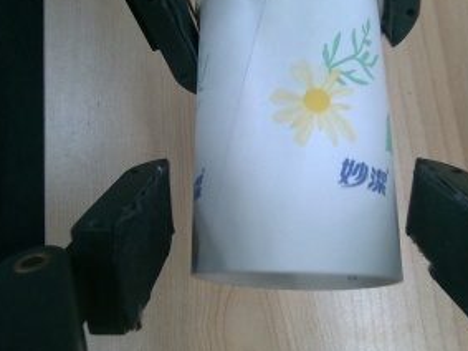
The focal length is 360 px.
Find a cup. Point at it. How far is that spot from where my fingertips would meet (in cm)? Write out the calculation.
Where the fingertips would meet: at (287, 181), depth: about 11.2 cm
Cup: at (298, 153), depth: about 8.5 cm
Forward = object depth - fingertip depth = 8.5 - 11.2 = -2.7 cm
Right of the fingertips: about 0.1 cm
Down from the fingertips: about -0.8 cm
Distance = sqrt(forward^2 + right^2 + down^2) = sqrt((-2.7)^2 + 0.1^2 + (-0.8)^2) = 2.8 cm
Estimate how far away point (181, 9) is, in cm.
10.8
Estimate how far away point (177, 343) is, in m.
0.18
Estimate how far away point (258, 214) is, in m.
0.08
